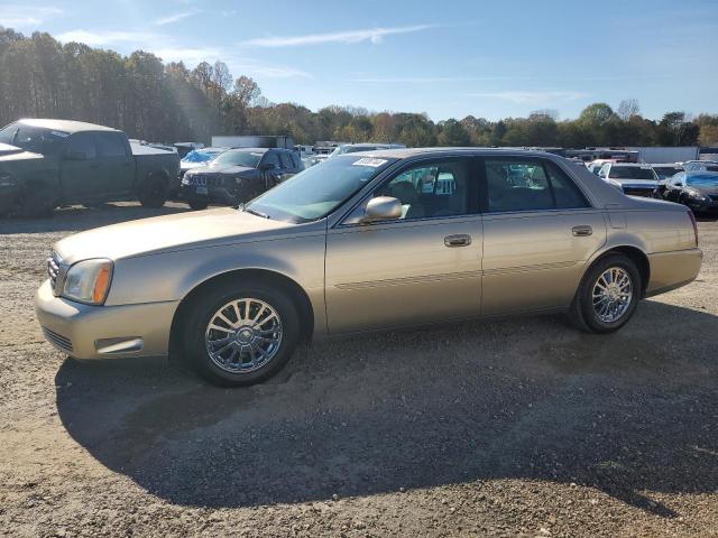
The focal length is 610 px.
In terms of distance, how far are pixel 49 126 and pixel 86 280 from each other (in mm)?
10179

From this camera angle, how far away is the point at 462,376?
4.46m

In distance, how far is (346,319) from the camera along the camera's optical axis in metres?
4.35

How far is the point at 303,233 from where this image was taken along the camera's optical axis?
4.19 metres

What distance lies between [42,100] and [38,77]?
2.32 m

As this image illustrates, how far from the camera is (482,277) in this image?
4.72 metres

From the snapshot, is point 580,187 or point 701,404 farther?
point 580,187

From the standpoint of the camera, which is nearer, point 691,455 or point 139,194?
point 691,455

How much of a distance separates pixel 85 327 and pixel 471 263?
2.74 metres

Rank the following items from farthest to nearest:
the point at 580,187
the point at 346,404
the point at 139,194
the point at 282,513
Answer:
1. the point at 139,194
2. the point at 580,187
3. the point at 346,404
4. the point at 282,513

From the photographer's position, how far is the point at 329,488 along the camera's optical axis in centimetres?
302

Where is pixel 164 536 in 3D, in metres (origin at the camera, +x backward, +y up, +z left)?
(-2.62, -1.16, 0.84)

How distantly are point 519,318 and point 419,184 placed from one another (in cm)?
189

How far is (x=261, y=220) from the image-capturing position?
4.51 metres

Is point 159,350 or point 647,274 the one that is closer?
point 159,350

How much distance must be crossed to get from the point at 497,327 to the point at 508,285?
81 centimetres

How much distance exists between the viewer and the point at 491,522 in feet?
9.15

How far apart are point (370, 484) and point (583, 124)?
74952 millimetres

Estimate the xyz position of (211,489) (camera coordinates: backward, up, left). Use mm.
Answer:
(-2975, -1081, 723)

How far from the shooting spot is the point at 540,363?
473 centimetres

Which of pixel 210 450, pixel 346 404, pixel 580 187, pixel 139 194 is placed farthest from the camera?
pixel 139 194

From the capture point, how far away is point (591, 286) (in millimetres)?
5250

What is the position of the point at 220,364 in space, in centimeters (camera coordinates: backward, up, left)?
(-404, -64, 92)
